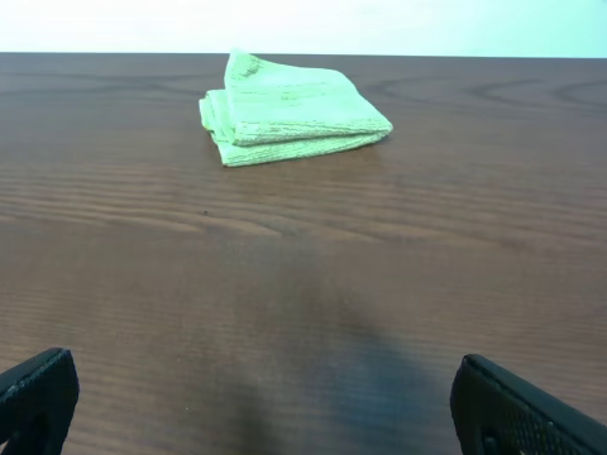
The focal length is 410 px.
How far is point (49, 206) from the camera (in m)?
0.346
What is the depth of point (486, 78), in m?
0.488
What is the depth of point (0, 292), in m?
0.282
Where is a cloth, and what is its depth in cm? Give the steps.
Position in the image: (287, 113)
Edge pixels: (201, 113), (357, 91)
Size in the image = sqrt((357 - 201)^2 + (113 - 91)^2) = 158 px
Physical size ≈ 15.2 cm
Depth = focal length * physical size / size in the image = 410 * 15.2 / 158 = 39.4 cm
